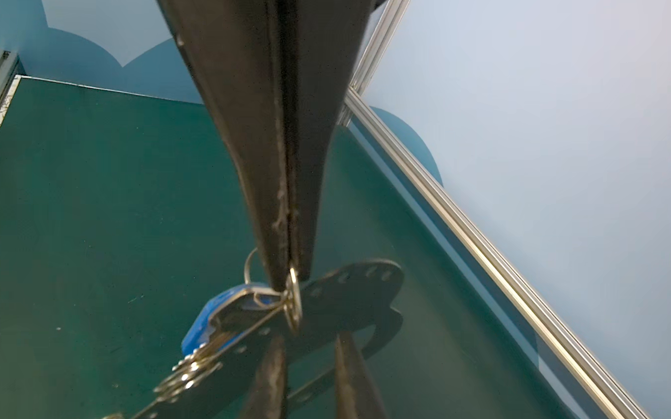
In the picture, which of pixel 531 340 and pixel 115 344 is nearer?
pixel 115 344

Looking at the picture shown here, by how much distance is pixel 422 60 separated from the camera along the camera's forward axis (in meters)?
0.767

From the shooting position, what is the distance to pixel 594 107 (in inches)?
20.61

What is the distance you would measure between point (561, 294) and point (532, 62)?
35.9cm

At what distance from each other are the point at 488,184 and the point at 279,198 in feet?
2.133

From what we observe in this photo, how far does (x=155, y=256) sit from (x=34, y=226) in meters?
0.133

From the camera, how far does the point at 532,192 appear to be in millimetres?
599

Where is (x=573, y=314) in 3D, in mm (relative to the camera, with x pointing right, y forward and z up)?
(354, 567, -143)

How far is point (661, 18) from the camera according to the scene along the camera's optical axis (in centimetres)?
45.9

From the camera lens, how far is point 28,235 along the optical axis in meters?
0.339

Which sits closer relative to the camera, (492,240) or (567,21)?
(567,21)

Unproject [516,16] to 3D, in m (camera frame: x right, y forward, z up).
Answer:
(0.326, 0.602, 0.332)

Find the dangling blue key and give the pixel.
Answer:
(203, 320)

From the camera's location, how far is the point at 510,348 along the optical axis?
0.580 m

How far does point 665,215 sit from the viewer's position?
0.477m

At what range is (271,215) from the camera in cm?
8.3

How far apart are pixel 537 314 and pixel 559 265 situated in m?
0.087

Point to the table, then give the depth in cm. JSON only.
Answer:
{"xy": [83, 196], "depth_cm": 40.2}

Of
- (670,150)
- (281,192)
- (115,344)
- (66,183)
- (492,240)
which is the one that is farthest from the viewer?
(492,240)
